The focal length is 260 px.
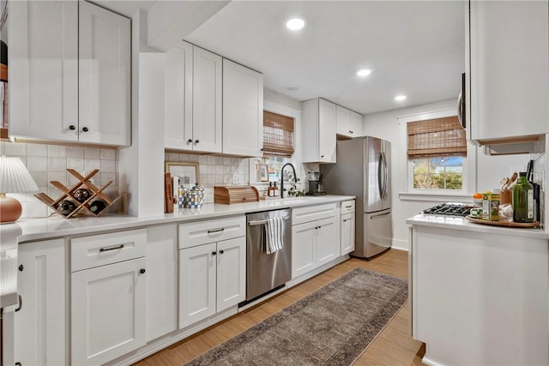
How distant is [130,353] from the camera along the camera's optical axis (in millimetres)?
1730

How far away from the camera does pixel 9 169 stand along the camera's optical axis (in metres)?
1.50

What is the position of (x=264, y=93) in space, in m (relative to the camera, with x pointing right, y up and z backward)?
(-0.13, 1.20, -3.56)

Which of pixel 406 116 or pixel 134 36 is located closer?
pixel 134 36

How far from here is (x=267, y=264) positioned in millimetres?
2568

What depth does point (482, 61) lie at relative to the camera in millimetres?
1460

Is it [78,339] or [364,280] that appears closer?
[78,339]

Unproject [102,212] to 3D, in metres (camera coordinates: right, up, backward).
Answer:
(-1.29, -0.22, -1.99)

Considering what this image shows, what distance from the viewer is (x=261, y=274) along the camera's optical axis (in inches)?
99.0

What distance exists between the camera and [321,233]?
10.8 ft

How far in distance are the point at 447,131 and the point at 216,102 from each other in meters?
3.57

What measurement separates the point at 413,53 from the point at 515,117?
4.86 ft

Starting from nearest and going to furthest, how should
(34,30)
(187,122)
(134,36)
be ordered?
(34,30) → (134,36) → (187,122)

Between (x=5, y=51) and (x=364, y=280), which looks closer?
(x=5, y=51)

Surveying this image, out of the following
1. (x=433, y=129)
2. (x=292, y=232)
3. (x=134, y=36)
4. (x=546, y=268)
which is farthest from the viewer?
(x=433, y=129)

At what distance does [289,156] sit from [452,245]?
2.61 meters

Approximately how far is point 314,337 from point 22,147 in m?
2.47

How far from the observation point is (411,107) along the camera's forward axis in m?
4.42

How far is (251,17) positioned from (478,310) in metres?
2.46

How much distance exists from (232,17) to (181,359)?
2470 millimetres

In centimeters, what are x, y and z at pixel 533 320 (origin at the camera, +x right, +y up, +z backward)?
(135, -72, -138)

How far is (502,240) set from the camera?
4.81 ft

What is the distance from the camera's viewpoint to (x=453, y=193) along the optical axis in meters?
4.05
